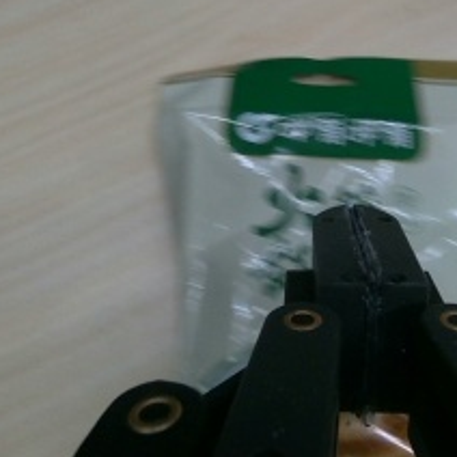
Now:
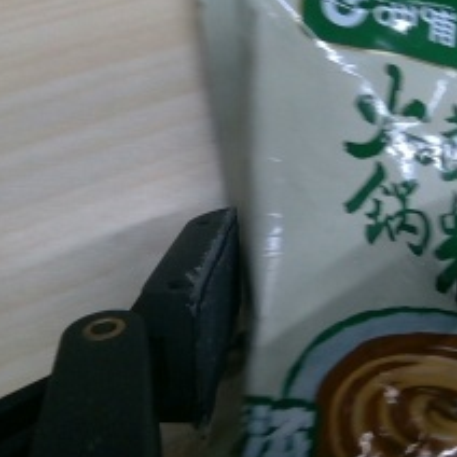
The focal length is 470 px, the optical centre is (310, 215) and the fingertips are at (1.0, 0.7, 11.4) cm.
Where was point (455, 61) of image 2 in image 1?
[344, 154]
